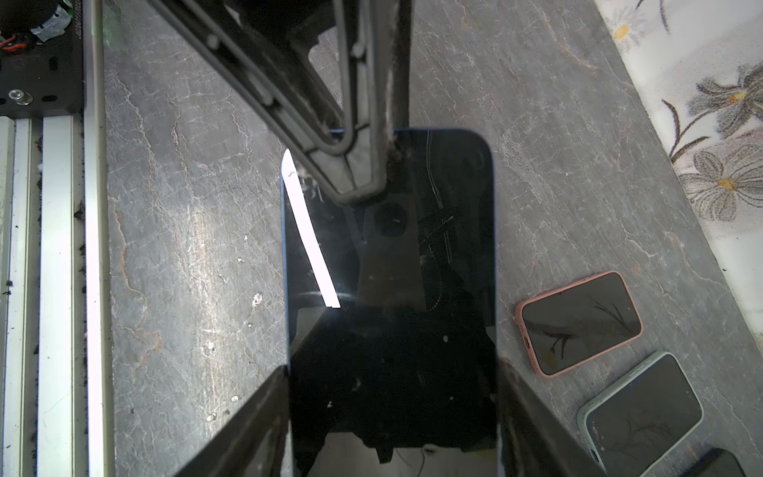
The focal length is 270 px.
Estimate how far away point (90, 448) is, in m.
0.199
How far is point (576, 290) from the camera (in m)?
0.310
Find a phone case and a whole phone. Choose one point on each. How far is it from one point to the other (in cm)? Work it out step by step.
Phone case: pixel (518, 310), depth ≈ 29.4 cm
Whole phone: pixel (390, 262), depth ≈ 9.0 cm
Gap in the image plane ≈ 15.6 cm
Depth gap = 29.4 - 9.0 = 20.4 cm
Straight-line distance = sqrt(gap in the image plane^2 + depth gap^2) = sqrt(15.6^2 + 20.4^2) = 25.7 cm
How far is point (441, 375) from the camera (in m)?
0.089
